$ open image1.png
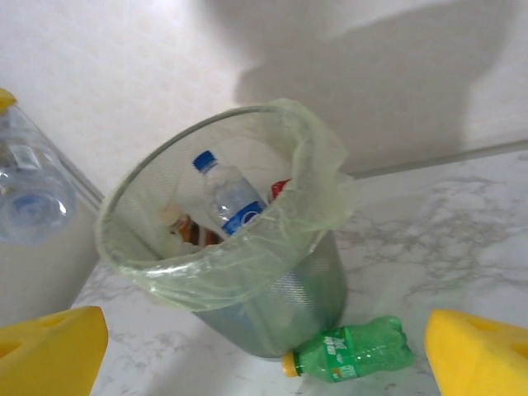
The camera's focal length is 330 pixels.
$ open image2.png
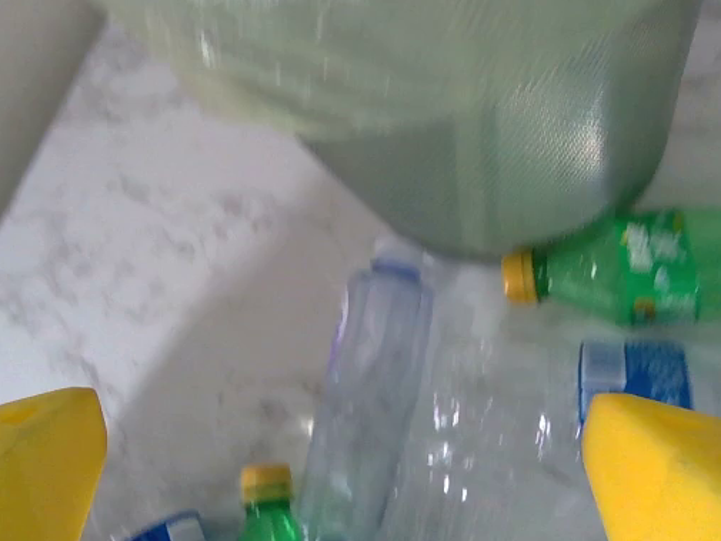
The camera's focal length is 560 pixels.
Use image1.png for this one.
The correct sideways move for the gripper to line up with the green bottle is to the right.
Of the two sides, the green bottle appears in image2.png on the right.
